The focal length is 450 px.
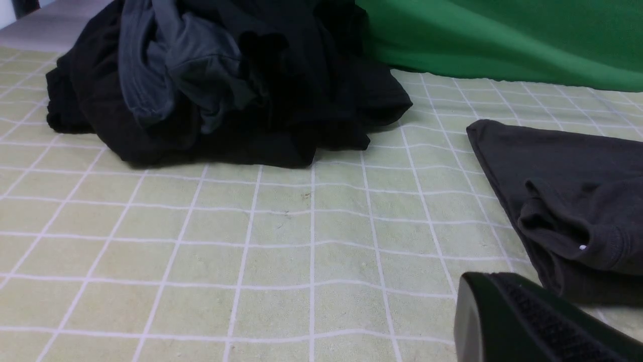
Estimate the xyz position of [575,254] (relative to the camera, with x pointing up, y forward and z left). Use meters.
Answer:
(-0.043, 0.288, -0.159)

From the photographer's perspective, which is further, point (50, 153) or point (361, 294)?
point (50, 153)

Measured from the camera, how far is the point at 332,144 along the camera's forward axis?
0.45 metres

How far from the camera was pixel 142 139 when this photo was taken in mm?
336

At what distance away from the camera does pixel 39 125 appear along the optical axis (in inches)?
15.98

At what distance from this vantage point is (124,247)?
0.31 metres

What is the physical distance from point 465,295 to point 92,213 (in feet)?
0.97

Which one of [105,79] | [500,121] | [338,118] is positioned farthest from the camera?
[500,121]

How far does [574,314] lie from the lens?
9.3 cm

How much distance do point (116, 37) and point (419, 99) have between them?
34.2 cm

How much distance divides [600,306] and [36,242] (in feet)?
1.23

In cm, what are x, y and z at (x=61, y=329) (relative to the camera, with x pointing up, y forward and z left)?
(-7.8, 25.0, 14.4)

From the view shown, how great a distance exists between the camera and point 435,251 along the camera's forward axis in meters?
0.33

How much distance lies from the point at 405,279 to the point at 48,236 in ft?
0.79

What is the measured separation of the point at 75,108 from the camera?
0.37 m

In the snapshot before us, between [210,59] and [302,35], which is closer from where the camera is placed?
[210,59]

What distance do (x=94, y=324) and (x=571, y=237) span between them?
11.76 inches

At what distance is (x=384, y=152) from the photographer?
0.45m

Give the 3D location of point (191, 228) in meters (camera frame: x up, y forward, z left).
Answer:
(-0.030, 0.331, 0.097)

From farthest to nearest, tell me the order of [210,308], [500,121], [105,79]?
[500,121] > [105,79] > [210,308]

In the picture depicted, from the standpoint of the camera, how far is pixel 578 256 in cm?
28.6

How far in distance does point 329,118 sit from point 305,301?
17.1 cm

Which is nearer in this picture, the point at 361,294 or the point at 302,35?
the point at 361,294
